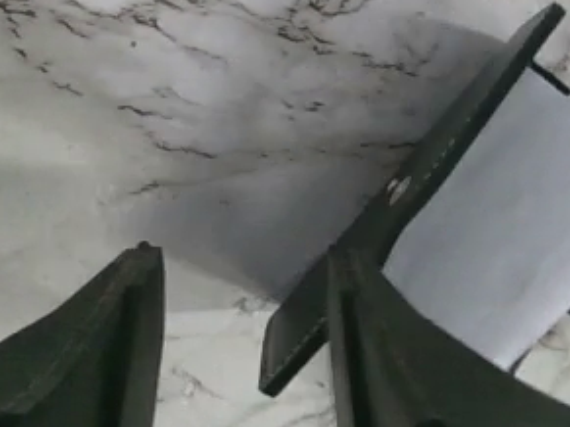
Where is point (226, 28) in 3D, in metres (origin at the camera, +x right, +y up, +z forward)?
(-0.015, 0.048, 0.196)

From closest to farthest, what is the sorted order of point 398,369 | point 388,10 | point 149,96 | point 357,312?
point 398,369, point 357,312, point 149,96, point 388,10

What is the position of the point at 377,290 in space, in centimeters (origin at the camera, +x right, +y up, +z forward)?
(1.4, -1.2, 11.8)

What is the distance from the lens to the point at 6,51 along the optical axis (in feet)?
0.574

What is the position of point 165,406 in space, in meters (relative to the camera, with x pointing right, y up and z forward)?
(-0.035, -0.056, 0.227)

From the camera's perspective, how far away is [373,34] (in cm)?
21.4

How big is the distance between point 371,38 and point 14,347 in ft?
0.486

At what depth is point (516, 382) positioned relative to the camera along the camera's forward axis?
0.275 feet

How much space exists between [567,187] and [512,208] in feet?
0.051

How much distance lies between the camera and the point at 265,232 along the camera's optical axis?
0.725 ft

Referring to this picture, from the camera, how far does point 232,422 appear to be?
0.239 meters

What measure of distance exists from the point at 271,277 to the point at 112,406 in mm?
126

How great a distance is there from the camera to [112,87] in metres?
0.188

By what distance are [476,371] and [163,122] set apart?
0.421 feet

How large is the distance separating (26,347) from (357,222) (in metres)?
0.147

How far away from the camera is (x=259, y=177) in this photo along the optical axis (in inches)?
8.44

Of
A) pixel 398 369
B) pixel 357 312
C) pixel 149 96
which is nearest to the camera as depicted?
pixel 398 369

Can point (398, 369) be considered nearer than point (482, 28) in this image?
Yes

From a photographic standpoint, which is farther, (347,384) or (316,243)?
(316,243)

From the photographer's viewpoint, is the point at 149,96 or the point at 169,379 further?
the point at 169,379

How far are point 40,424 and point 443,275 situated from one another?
0.515ft

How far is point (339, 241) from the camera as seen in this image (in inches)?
9.09

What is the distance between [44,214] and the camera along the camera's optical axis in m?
0.192
